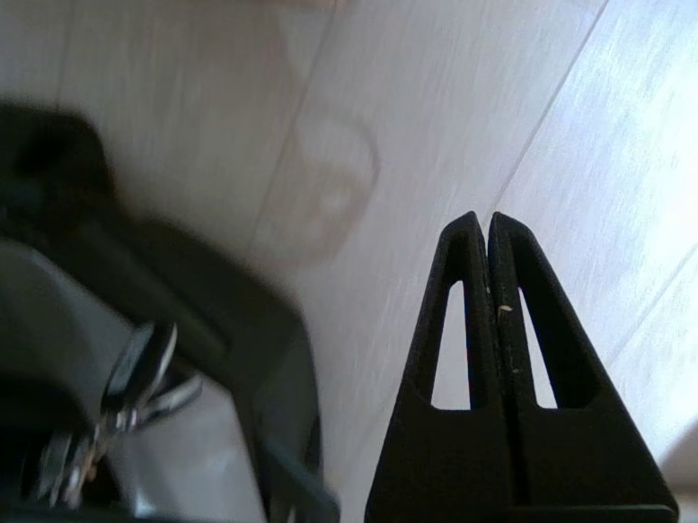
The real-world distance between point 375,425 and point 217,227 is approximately 30.7 cm.
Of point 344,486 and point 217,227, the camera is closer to point 217,227.
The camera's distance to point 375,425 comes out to 72.1 cm.
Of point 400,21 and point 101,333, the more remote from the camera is point 400,21.
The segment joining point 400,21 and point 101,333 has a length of 35.1 cm.
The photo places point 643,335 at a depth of 61.0 cm.
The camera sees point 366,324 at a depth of 65.6 cm.
